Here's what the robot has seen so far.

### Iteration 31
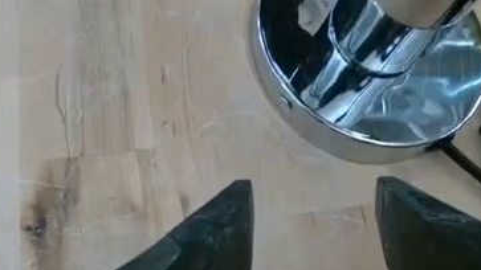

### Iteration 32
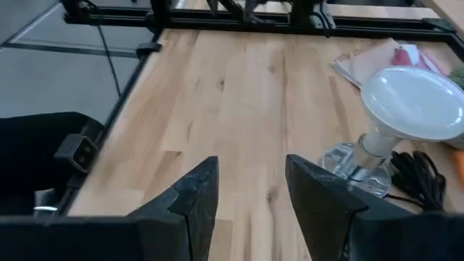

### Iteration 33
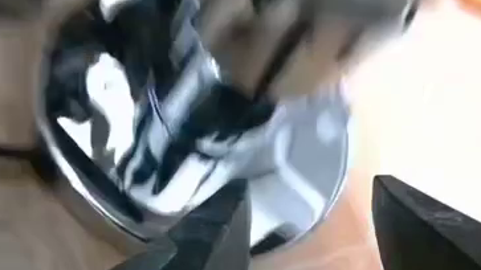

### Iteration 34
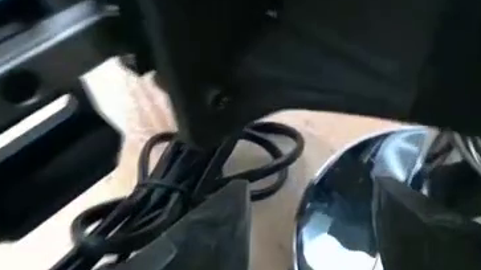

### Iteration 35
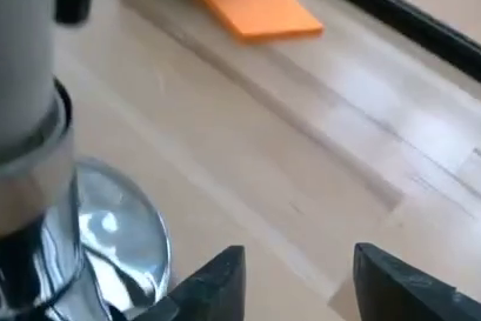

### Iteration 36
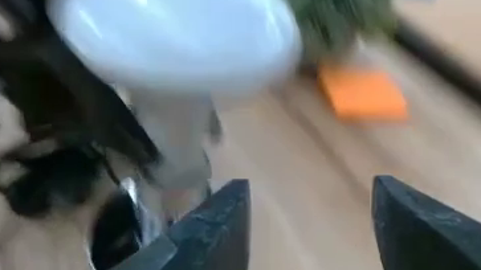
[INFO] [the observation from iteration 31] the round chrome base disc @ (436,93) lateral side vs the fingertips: Right
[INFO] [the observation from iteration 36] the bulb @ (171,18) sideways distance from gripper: 1.9 inches left
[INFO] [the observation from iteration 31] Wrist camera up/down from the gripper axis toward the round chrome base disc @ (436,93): Up
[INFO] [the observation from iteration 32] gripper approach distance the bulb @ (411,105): 4.6 inches
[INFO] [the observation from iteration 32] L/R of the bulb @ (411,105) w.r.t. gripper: Right
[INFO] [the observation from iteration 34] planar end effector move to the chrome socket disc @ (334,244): 0.4 inches right and 1.5 inches down
